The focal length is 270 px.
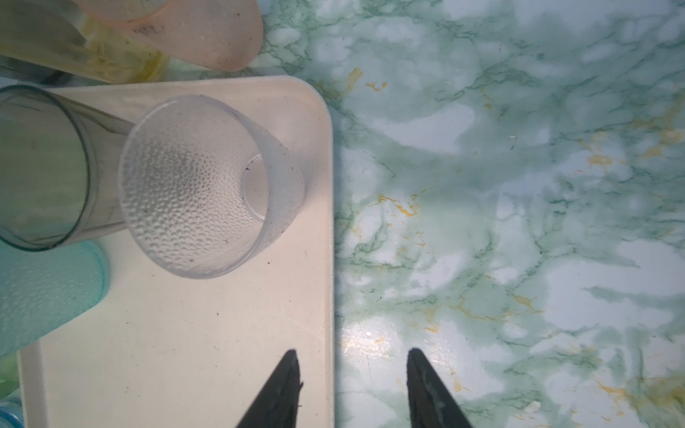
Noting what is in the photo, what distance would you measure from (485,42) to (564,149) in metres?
0.08

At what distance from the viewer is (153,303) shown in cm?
21.9

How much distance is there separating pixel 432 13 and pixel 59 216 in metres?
0.23

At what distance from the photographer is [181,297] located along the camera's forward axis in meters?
0.21

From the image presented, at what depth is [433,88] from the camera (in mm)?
171

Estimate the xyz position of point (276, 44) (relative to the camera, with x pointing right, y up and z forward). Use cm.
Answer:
(-4.6, 11.2, 18.7)

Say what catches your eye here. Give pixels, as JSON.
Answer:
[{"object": "clear tumbler", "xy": [205, 187]}]

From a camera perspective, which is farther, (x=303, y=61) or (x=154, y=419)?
(x=154, y=419)

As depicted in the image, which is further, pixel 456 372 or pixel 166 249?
pixel 456 372

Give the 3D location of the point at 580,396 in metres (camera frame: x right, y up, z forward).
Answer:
(0.158, -0.115, 0.172)

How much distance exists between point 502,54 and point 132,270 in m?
0.31

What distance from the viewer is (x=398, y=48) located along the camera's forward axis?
0.567ft

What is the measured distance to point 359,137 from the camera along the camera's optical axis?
182 mm

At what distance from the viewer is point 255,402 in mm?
67

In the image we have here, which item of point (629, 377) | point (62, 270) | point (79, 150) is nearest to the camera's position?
point (79, 150)

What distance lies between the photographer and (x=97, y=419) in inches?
9.38

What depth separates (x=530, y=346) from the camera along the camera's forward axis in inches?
6.89

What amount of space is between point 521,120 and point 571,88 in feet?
0.11
